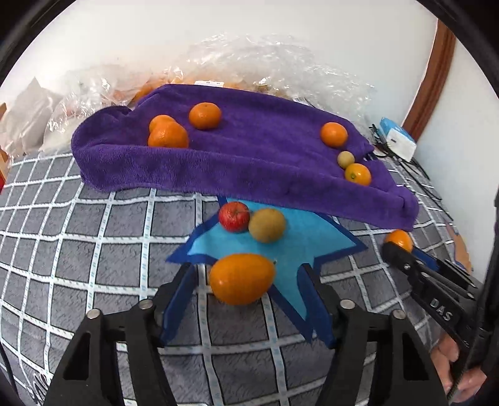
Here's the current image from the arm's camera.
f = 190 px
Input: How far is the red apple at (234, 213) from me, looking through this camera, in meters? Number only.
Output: 0.134
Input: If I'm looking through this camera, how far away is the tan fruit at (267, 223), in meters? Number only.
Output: 0.131
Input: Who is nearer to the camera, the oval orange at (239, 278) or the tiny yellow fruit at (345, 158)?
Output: oval orange
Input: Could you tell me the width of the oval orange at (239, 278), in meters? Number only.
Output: 0.037
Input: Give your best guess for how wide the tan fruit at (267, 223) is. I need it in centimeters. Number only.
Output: 2.6
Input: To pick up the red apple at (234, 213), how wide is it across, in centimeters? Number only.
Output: 2.2
